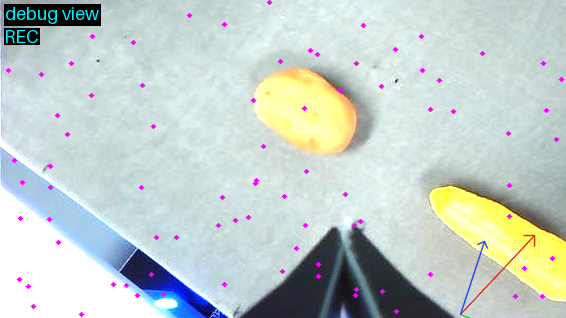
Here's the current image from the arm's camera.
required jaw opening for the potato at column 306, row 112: 59 mm
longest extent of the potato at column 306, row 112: 90 mm
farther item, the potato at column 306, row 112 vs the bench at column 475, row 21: The bench
